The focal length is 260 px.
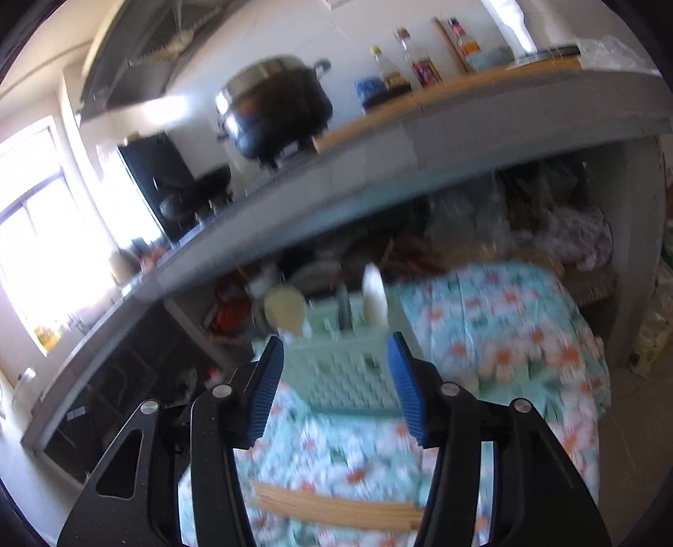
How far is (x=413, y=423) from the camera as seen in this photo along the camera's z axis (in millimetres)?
76

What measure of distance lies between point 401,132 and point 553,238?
421 millimetres

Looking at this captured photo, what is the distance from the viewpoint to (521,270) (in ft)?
1.12

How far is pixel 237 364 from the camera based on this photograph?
996 mm

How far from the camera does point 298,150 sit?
0.59m

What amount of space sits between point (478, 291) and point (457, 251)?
0.18m

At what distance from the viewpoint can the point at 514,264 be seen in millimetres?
360

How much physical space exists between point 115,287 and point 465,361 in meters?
1.71

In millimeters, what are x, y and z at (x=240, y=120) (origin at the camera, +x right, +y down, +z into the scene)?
(-211, -360, 483)

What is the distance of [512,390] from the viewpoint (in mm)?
209

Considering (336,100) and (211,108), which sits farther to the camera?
(211,108)

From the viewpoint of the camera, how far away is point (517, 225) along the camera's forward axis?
19.90 inches

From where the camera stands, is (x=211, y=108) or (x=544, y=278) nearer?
(x=544, y=278)

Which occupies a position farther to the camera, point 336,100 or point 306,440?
point 336,100

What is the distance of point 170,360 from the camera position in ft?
3.91

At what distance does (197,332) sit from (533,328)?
105.0cm

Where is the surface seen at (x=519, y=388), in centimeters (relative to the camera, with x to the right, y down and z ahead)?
(20.0, 11.8, 20.6)
